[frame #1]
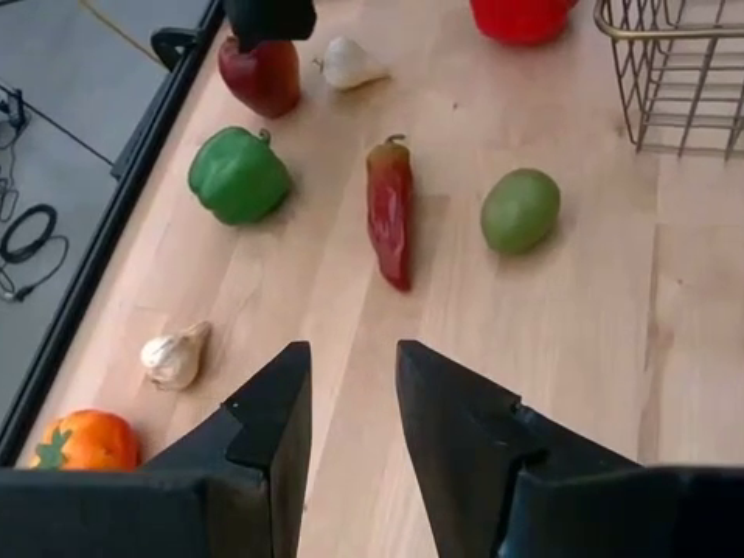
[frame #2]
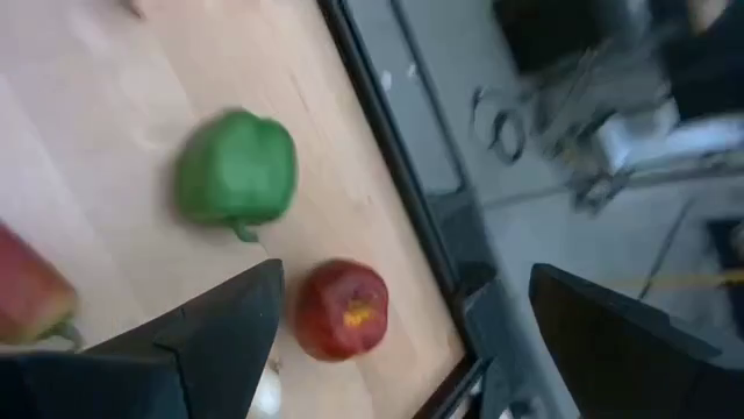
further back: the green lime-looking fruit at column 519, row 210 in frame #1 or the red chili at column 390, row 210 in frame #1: red chili
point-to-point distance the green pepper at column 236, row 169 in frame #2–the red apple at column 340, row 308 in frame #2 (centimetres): 11.6
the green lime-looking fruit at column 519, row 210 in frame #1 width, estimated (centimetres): 6.1
